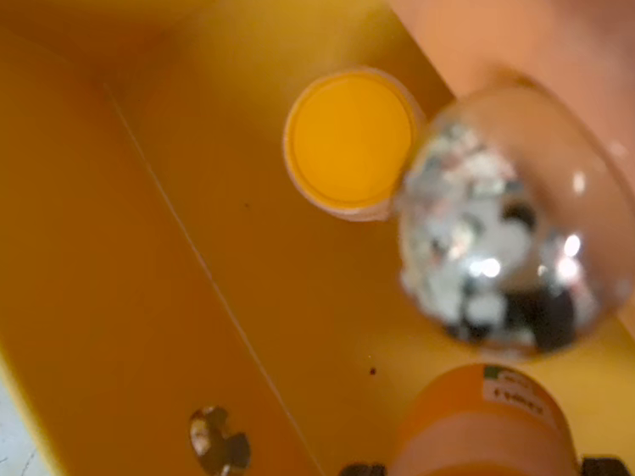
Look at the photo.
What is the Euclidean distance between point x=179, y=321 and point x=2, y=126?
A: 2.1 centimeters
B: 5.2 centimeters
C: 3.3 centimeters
B

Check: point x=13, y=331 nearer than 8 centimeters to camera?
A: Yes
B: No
B

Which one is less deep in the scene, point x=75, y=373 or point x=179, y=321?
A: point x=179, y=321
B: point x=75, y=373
B

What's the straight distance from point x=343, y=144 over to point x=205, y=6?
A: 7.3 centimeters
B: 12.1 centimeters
A

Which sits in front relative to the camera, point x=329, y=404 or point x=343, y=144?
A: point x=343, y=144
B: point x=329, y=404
A

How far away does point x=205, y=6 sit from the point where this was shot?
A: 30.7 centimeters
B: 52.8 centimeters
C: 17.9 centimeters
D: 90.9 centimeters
C

